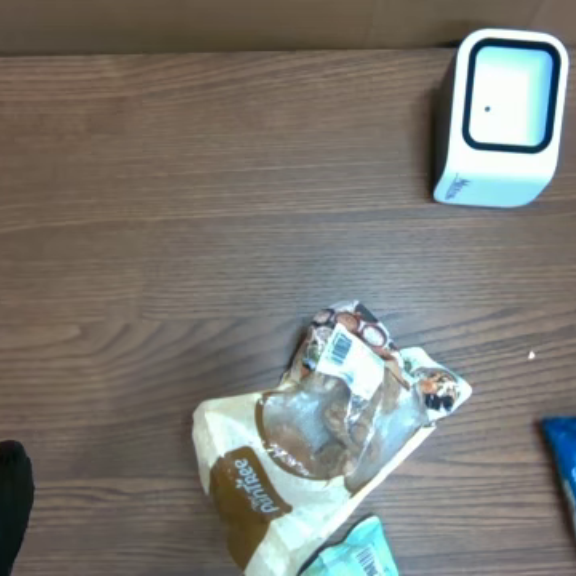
Looking at the gripper camera image, is the white label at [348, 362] narrower than 0.6 inches?
no
The pale green packet is the goal: which vertical direction on screen gets the white label there?
down
